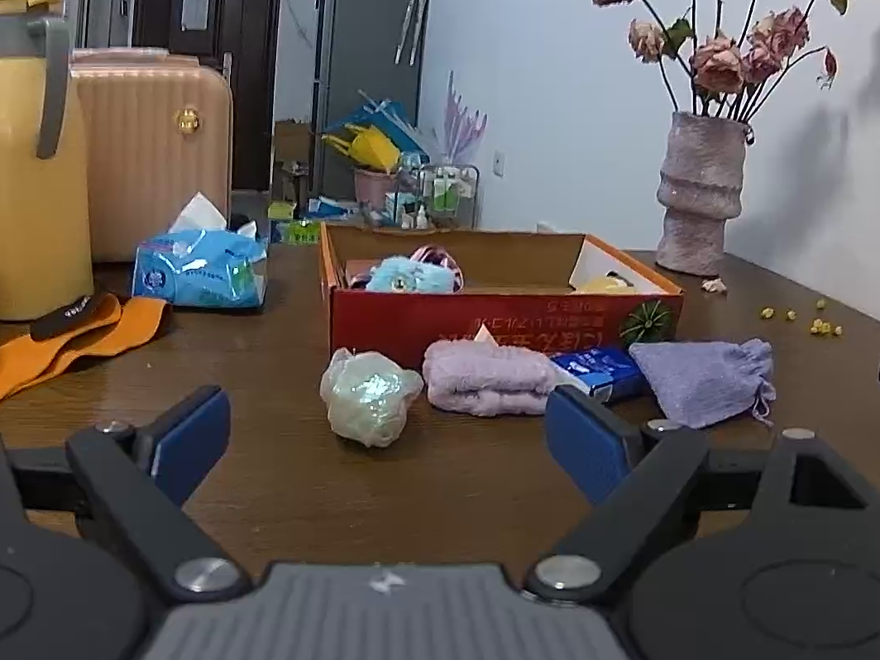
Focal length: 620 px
As seen in the photo, which lies farther from the camera: the folded lilac towel at column 489, row 378 or the red cardboard box at column 501, row 324?
Answer:
the red cardboard box
The blue tissue packet at column 199, row 270 or the yellow jug at column 21, row 171: which one is nearer the camera?
Answer:
the yellow jug
For a 10 cm opening, is the blue tissue packet at column 199, row 270 narrow enough?
Answer:
yes
How far away does the pale wrapped ball at column 370, row 394 sit from the point where this was shot?
Answer:
~37.4 cm
Which is the more faraway one, the blue plush toy at column 418, row 275 or the purple pouch at column 704, row 378?
Answer:
the blue plush toy
I'm curious how wide the pale wrapped ball at column 370, row 394 is.
Answer:
~5.9 cm
Give me the depth of the blue tissue pack at column 600, row 371.
Answer:
~46.3 cm
How much distance separates the camera from the orange strap at column 48, row 351?
Answer:
~44.7 cm
